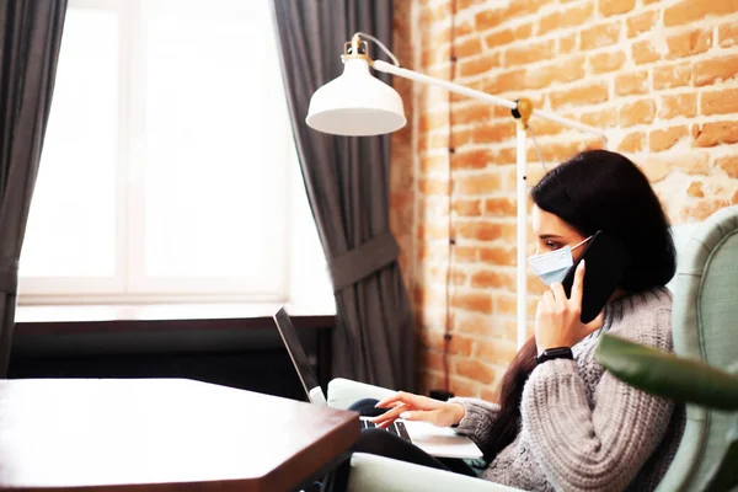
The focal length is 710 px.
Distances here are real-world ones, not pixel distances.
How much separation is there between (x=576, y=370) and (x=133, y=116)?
211cm

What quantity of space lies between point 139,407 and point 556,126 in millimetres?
1687

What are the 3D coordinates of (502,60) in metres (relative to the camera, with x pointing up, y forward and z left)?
(0.66, 2.54, -0.48)

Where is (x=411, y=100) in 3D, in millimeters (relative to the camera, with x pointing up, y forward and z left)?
(600, 2916, -175)

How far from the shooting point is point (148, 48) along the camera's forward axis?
2770 mm

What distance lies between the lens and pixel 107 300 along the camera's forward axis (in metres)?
2.69

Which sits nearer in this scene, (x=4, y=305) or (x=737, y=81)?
(x=737, y=81)

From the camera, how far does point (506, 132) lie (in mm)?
2496

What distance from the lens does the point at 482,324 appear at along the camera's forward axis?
261 centimetres

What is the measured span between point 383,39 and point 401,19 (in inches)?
6.8

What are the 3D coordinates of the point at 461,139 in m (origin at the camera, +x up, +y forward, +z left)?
(0.41, 2.70, -0.35)

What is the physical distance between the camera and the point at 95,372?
2.45 meters

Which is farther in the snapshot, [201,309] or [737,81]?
[201,309]

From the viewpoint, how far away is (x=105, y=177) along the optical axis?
2.70 meters

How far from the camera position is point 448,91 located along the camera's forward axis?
2.74m

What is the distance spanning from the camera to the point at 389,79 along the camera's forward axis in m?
2.83

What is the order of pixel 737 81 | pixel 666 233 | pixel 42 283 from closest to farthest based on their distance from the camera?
pixel 666 233 < pixel 737 81 < pixel 42 283

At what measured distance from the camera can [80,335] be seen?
241 centimetres

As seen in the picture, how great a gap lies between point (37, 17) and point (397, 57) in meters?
1.35

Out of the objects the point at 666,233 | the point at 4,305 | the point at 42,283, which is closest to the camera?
the point at 666,233

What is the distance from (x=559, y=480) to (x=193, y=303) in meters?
1.99

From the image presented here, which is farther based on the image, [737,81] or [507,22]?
[507,22]

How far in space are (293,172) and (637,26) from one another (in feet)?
4.73
